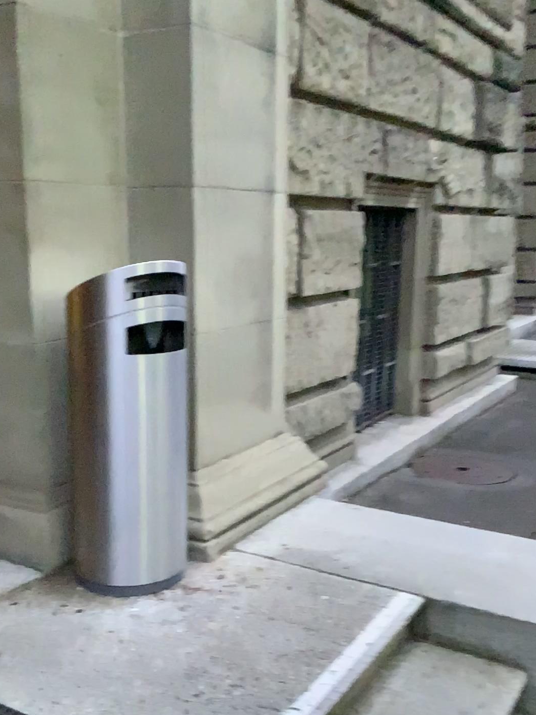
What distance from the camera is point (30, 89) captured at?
2.52m

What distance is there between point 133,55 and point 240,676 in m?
2.05

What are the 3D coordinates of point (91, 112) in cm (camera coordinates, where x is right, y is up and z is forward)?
(-59, 81, 272)

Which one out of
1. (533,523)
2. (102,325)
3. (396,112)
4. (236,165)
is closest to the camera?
(102,325)

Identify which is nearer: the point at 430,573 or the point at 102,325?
the point at 102,325

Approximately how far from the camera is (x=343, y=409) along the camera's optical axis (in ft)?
15.9

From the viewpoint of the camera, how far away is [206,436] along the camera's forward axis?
291 cm

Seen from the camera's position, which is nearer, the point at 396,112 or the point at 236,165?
the point at 236,165

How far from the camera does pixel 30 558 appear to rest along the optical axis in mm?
2684

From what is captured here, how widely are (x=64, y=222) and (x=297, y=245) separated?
1632 millimetres

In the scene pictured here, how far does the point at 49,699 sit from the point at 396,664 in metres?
1.04

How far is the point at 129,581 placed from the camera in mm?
2527

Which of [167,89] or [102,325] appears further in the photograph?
[167,89]

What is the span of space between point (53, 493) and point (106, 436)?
1.32ft

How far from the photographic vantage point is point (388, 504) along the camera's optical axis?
4566 mm

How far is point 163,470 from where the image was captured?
2.54m

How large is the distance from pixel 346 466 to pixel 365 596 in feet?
7.83

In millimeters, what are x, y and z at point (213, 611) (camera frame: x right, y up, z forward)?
(-168, -781, 2457)

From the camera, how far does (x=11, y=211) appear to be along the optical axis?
261cm

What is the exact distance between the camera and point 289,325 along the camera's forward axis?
13.5 feet

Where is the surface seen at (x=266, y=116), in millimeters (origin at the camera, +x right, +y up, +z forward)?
(-5, 922, 3146)

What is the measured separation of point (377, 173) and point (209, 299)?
229 cm

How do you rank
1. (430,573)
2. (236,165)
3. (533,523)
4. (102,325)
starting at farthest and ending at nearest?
1. (533,523)
2. (236,165)
3. (430,573)
4. (102,325)
